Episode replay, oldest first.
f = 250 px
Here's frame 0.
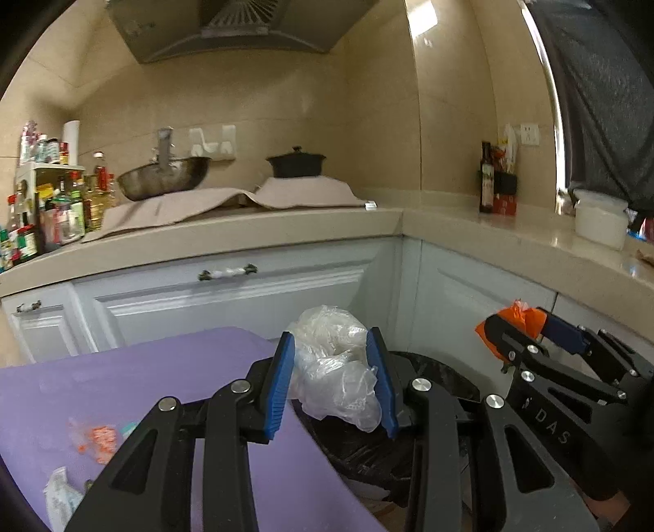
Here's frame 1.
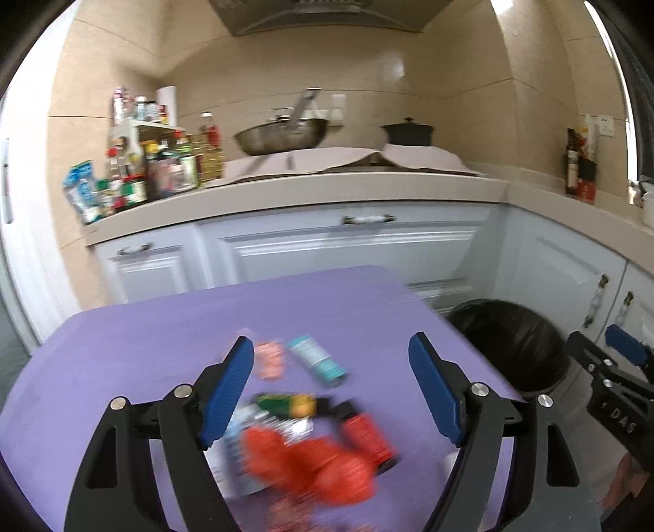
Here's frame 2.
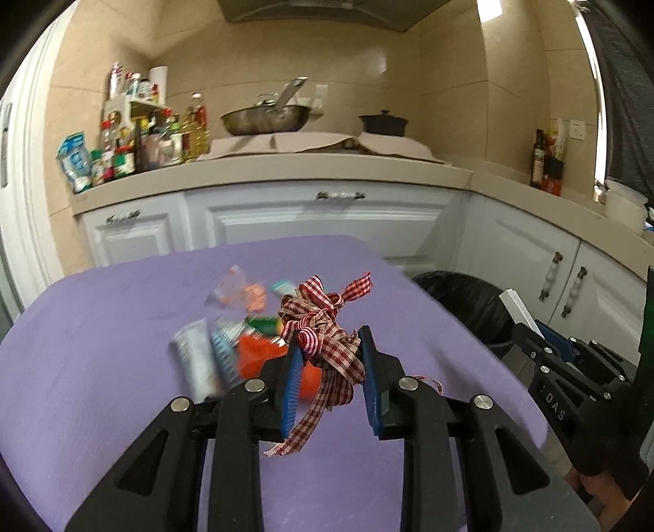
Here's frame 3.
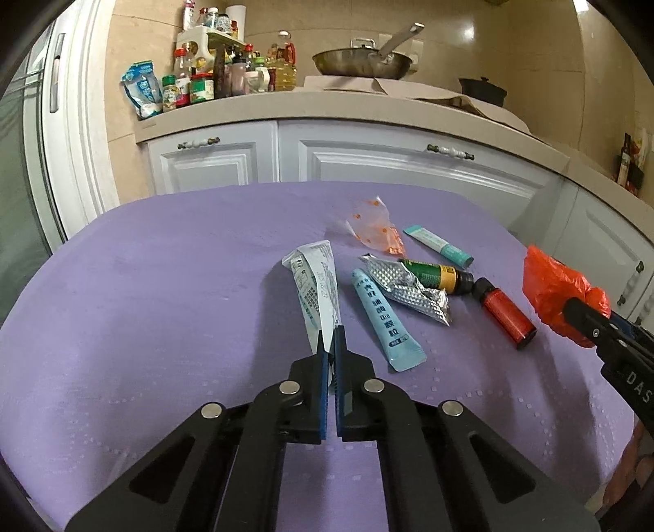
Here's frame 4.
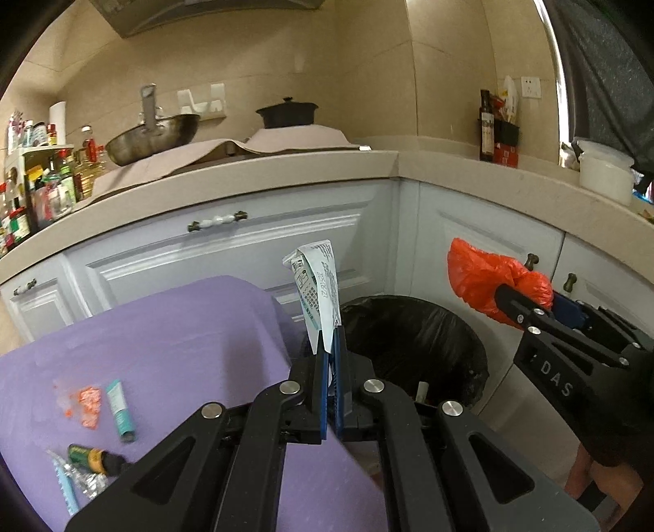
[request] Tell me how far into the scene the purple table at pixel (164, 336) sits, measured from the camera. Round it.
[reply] Around 25 cm.
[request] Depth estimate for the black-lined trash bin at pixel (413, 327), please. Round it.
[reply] Around 43 cm.
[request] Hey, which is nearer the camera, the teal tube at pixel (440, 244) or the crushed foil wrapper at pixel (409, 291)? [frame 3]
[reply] The crushed foil wrapper.
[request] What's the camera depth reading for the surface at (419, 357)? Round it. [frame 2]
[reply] Around 23 cm.
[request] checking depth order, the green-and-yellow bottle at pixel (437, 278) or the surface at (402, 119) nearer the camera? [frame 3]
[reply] The green-and-yellow bottle at pixel (437, 278).
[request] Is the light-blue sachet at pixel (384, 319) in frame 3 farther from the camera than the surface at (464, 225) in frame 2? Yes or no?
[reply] No.
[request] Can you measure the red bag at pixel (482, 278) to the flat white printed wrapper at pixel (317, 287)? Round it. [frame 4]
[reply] Around 11 cm.
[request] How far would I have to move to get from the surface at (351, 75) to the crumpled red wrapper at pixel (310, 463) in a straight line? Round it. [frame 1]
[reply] Around 120 cm.
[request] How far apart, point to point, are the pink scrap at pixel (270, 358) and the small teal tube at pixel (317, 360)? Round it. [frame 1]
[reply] Around 5 cm.
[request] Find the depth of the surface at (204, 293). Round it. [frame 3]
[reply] Around 19 cm.
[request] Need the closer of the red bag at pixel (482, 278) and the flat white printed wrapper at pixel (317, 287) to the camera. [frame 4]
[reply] The flat white printed wrapper.
